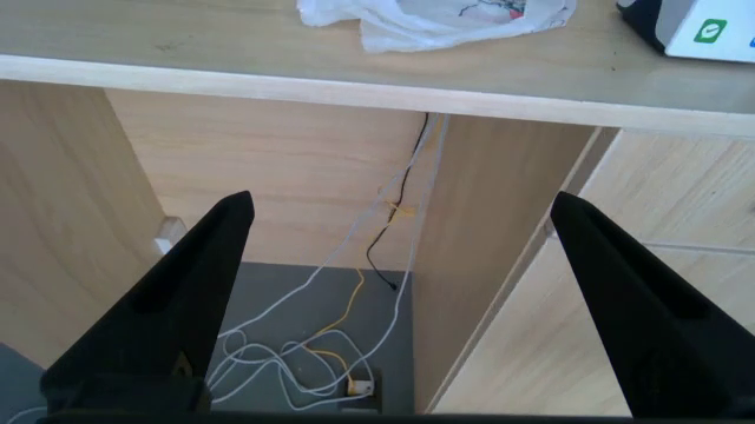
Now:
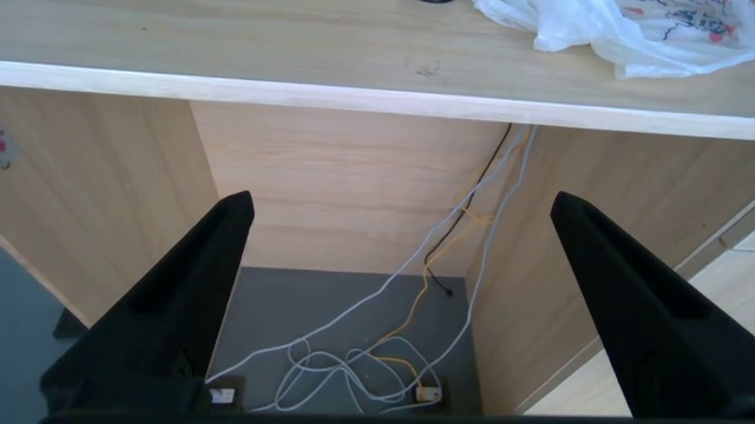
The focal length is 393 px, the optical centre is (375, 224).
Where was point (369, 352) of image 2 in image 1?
[305, 345]
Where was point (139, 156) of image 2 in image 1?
[31, 143]
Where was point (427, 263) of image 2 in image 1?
[369, 256]
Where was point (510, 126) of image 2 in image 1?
[427, 116]
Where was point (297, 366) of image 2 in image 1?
[230, 358]
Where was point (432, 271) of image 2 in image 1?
[374, 265]
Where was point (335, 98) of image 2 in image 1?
[57, 73]
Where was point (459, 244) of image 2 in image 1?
[399, 237]
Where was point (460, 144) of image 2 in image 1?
[381, 134]
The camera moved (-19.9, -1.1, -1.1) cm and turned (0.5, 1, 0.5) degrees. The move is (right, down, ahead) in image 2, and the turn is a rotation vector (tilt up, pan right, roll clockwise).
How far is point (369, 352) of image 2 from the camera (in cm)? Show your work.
Same point in image 1: (305, 345)
Lens distortion: small
Corrected for the turn = (305, 345) rotated by (-0.5, -1, -0.5) degrees = (299, 350)
Shift in x = 299 − 369 = -70 px
Pixels from centre = 299 − 375 = -76 px
Depth = (focal length × move right − pixels from centre × move ahead) / shift = (393 × (-19.9) − (-76) × (-1.1)) / (-70) = (-7820.7 − 83.6) / (-70) = -7904.3 / (-70) = 112.9 cm
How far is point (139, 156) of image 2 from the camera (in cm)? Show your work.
Same point in image 1: (31, 143)
Lens distortion: small
Corrected for the turn = (31, 143) rotated by (-0.5, -1, -0.5) degrees = (19, 148)
Shift in x = 19 − 139 = -120 px
Pixels from centre = 19 − 375 = -356 px
Depth = (focal length × move right − pixels from centre × move ahead) / shift = (393 × (-19.9) − (-356) × (-1.1)) / (-120) = (-7820.7 − 391.6) / (-120) = -8212.3 / (-120) = 68.4 cm
